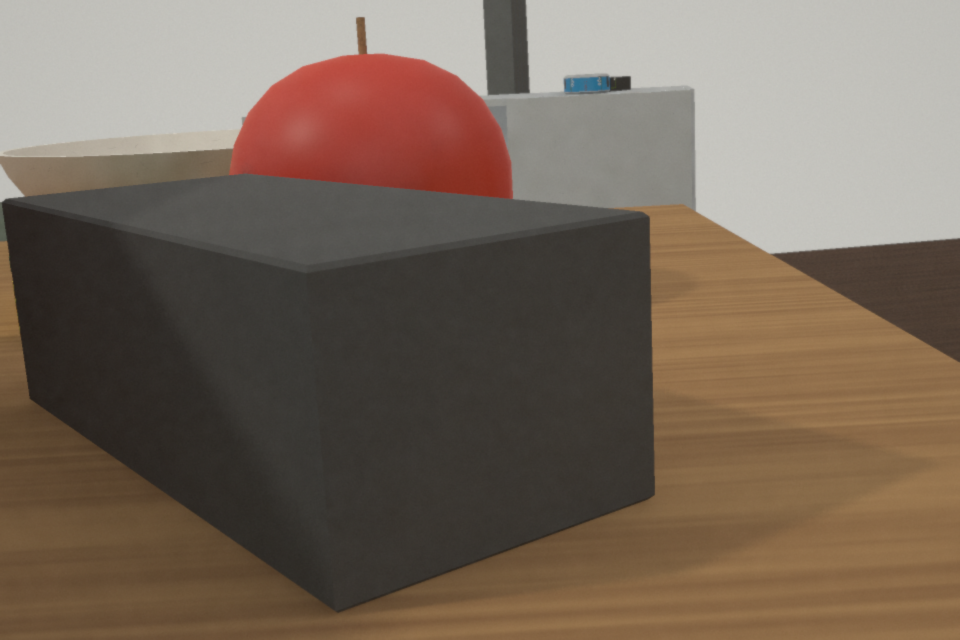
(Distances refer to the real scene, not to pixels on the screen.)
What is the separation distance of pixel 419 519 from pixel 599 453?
3.3 cm

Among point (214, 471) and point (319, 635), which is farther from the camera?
point (214, 471)

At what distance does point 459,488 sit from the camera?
158mm

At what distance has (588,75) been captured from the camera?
6.786ft

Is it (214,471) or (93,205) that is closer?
(214,471)

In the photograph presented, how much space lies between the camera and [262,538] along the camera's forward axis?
0.16m

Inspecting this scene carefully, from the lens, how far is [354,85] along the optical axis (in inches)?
11.62

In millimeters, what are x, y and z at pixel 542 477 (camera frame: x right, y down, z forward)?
(9, 23, 167)

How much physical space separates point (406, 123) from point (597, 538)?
0.501 ft

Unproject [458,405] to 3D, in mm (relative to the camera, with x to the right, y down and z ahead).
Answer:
(-3, 12, 156)

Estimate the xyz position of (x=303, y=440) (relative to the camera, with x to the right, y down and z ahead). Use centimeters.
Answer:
(-2.3, 1.6, 14.7)

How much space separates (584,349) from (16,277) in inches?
5.67

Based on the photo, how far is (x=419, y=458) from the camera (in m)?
0.15

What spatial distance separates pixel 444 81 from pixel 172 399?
151mm

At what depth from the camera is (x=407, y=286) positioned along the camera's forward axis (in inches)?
5.83

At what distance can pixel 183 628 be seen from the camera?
5.82 inches

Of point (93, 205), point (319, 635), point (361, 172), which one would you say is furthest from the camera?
point (361, 172)

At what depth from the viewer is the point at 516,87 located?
3.14 m

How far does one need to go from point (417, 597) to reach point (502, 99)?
196.8 centimetres

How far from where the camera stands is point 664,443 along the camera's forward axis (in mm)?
209

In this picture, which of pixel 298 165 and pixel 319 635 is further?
pixel 298 165

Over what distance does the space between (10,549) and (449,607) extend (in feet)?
0.24

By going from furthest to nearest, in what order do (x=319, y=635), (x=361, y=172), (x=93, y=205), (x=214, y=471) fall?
(x=361, y=172) → (x=93, y=205) → (x=214, y=471) → (x=319, y=635)
